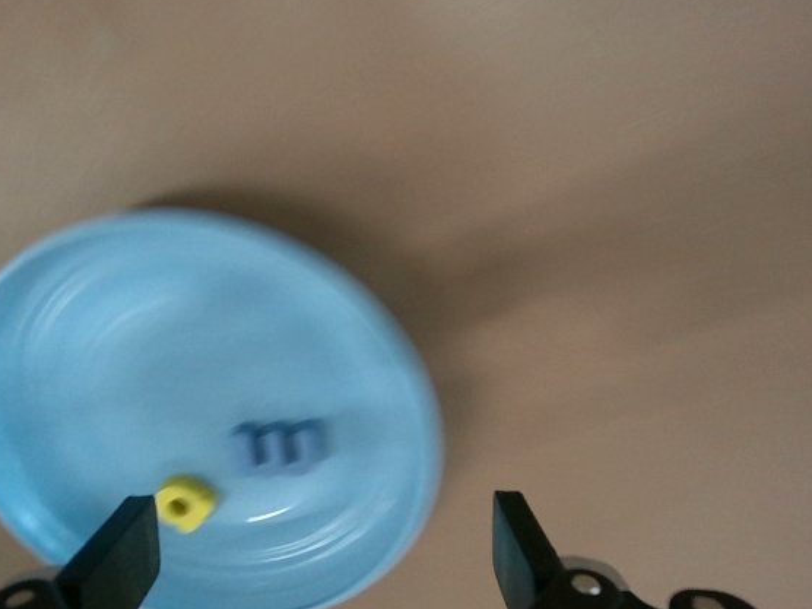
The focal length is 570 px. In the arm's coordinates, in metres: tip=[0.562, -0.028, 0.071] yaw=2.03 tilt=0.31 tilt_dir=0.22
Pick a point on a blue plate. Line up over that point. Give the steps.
Blue plate: pixel (149, 348)
Where the gripper would land: (350, 379)
Gap right in the image ≈ -0.082 m
Gap up in the image ≈ 0.013 m
Image right, in the arm's axes = (cos(yaw), sin(yaw)) = (cos(2.03), sin(2.03)) = (-0.443, 0.896)
Image up, in the arm's axes = (-sin(yaw), cos(yaw)) = (-0.896, -0.443)
Move = gap right × image right + gap up × image up = -0.082 × (-0.443, 0.896) + 0.013 × (-0.896, -0.443) = (0.025, -0.079) m
Target = tip + move = (0.562, -0.028) + (0.025, -0.079) = (0.587, -0.107) m
Length of the move = √(0.025² + (-0.079)²) = 0.083 m
Lined up before moving (within 0.02 m)? 0.083 ≥ 0.02, so no
